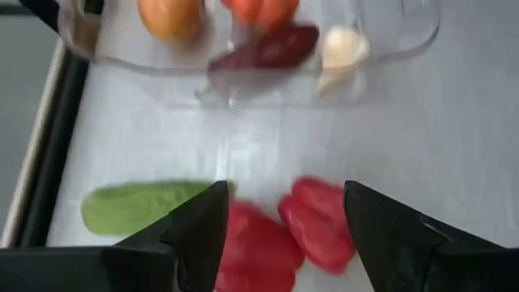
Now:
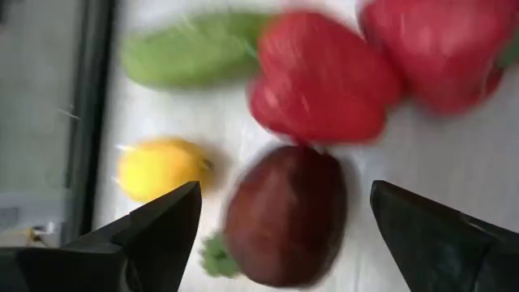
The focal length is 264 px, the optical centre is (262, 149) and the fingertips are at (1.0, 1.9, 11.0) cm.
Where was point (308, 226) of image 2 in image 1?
out of view
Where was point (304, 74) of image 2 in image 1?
[245, 260]
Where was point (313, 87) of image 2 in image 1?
[251, 267]
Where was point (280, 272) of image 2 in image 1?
out of view
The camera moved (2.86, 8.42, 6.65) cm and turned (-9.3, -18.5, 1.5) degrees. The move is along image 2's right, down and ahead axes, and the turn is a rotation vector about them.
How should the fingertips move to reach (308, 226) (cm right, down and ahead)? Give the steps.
Match in image 1: out of view, so can't triangulate
Estimated depth ≈ 12.1 cm
Right of the camera = (x - centre x) · depth / focal length = (308 - 262) · 12.1 / 264 = 2.1 cm
Down from the camera = (y - centre y) · depth / focal length = (226 - 149) · 12.1 / 264 = 3.5 cm
Offset = (right, down, depth) - fingertips = (2.1, 3.5, 12.1) - (1.0, 1.9, 11.0) = (1.1, 1.6, 1.1) cm
Would the fingertips close on that exact spot? no
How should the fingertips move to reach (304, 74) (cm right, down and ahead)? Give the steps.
Match in image 1: (245, 260)
Lens distortion: small
Without the rotation = (245, 260) rotated by (9.3, 18.5, -1.5) degrees = (333, 214)
Disparity in y = 214 - 74 = 140 px
Pixels from centre = 214 - 149 = 65 px
Depth = (focal length · move down - pixels from centre · move ahead) / disparity = (264 · 8.42 - 65 · 6.65) / 140 = (2222.88 - 432.25) / 140 = 1790.63 / 140 = 12.8 cm
Right of the camera = (x - centre x) · depth / focal length = (304 - 262) · 12.8 / 264 = 2.0 cm
Down from the camera = (y - centre y) · depth / focal length = (74 - 149) · 12.8 / 264 = -3.6 cm
Offset = (right, down, depth) - fingertips = (2.0, -3.6, 12.8) - (1.0, 1.9, 11.0) = (1.0, -5.5, 1.8) cm
Would the fingertips close on that exact spot? no
